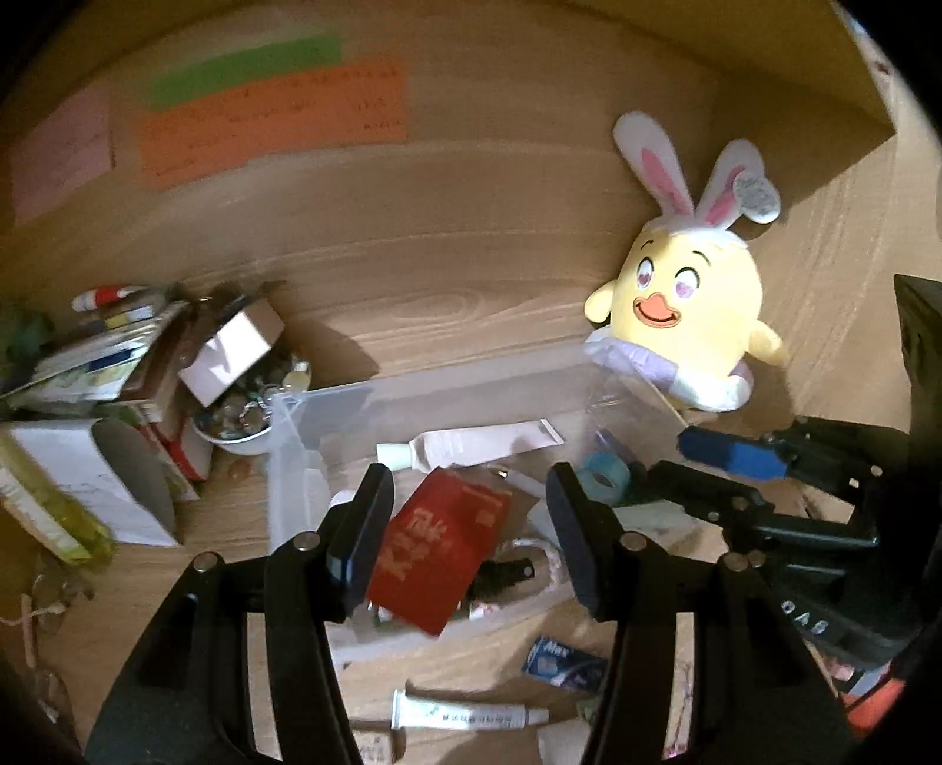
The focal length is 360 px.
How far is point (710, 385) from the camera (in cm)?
24.4
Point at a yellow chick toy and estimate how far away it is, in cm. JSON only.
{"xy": [685, 298], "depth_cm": 25.1}
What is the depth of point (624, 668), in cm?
4.2
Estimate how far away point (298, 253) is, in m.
0.250
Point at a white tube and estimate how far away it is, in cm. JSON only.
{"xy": [463, 447], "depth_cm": 27.0}
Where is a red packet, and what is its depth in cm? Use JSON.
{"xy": [443, 535], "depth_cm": 18.3}
